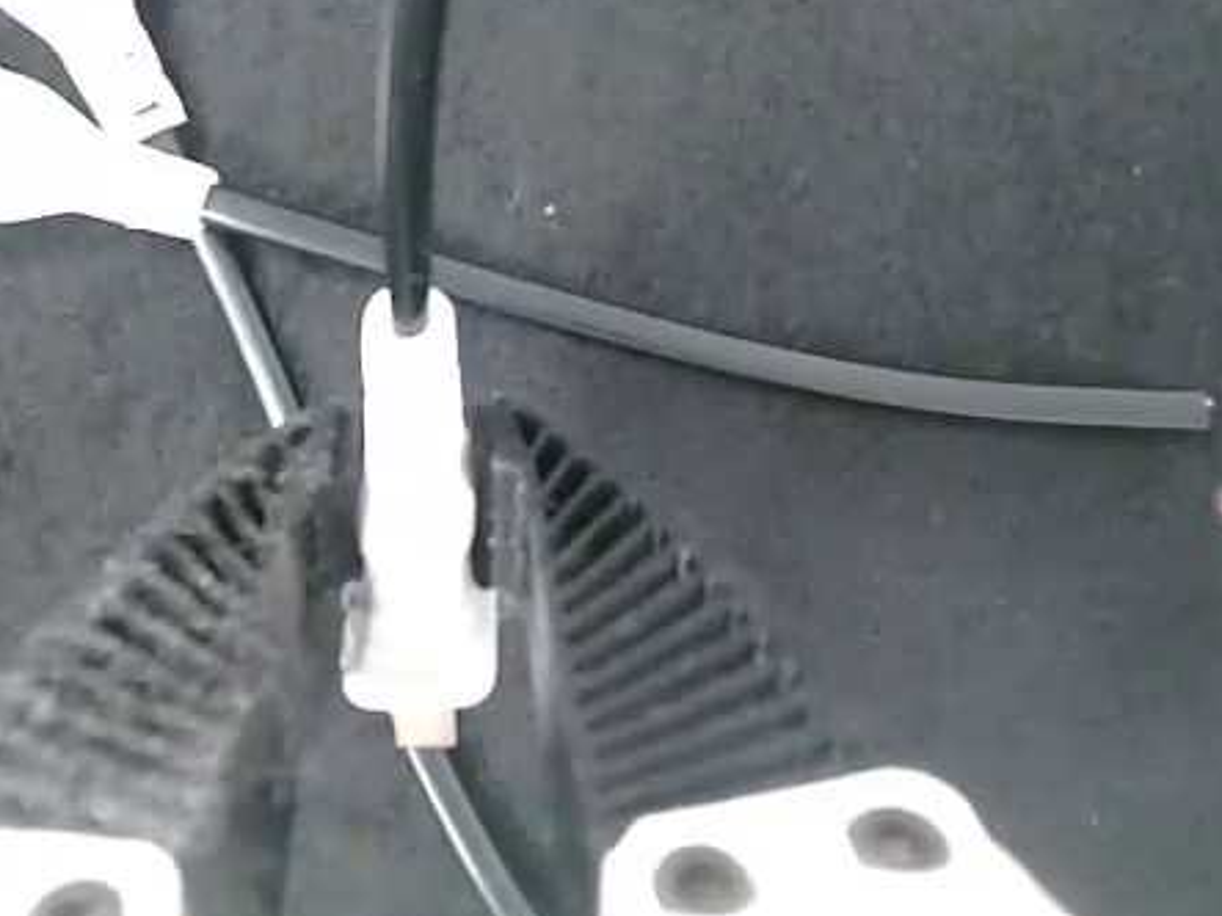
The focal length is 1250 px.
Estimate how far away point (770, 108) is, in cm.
16.6
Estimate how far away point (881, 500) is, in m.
0.165
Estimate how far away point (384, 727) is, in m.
0.168
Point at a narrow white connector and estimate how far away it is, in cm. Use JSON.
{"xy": [420, 627], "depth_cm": 12.1}
